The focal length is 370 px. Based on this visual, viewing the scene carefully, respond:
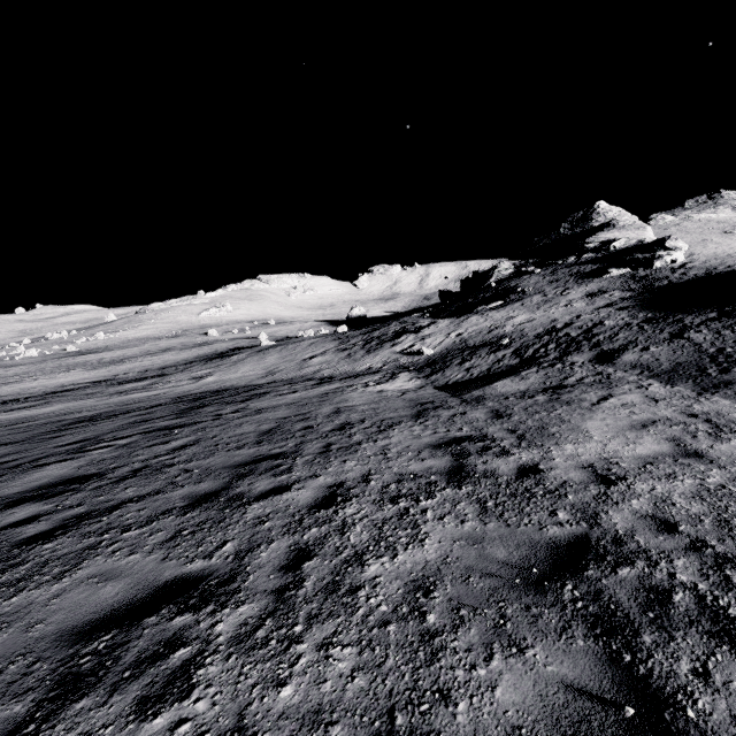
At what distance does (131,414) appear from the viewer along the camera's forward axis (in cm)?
1568

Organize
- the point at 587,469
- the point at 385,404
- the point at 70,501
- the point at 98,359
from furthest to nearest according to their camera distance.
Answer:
the point at 98,359 > the point at 385,404 > the point at 70,501 > the point at 587,469

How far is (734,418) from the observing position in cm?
804

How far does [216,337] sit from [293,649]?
74163 millimetres

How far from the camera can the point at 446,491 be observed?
547 cm

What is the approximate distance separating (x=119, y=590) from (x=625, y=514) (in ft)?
18.9

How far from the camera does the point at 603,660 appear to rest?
2564mm

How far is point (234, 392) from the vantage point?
748 inches

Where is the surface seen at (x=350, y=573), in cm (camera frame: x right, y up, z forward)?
(-18, -210, 377)

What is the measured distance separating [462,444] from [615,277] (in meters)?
34.8

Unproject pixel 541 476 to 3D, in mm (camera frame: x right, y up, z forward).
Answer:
(2723, -1710, 5789)

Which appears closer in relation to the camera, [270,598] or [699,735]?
[699,735]

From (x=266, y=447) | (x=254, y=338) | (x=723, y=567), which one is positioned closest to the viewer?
(x=723, y=567)

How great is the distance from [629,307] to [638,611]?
24.1 metres

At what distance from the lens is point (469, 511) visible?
16.0 feet

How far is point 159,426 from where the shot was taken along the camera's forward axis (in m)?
12.3

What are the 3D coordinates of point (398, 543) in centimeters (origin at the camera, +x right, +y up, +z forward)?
(35, -202, 423)

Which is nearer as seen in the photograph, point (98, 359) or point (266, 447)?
point (266, 447)

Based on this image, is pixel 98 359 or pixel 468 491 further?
pixel 98 359

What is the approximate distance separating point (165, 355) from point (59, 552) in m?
47.9

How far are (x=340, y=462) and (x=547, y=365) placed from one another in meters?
11.5

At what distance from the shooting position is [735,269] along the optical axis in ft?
86.4

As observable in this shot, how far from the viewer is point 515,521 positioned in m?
4.52
